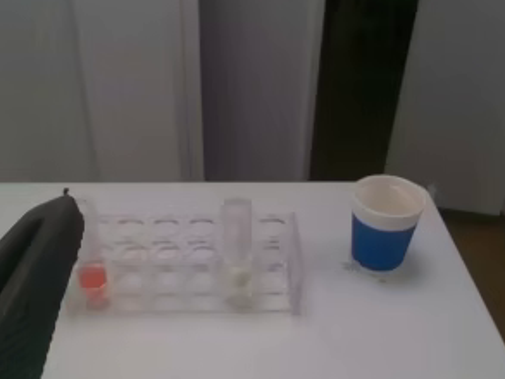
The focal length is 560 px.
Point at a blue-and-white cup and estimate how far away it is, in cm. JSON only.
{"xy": [386, 198], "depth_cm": 59.8}
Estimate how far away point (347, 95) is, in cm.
256.6
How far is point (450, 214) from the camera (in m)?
1.877
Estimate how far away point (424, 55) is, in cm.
155.5
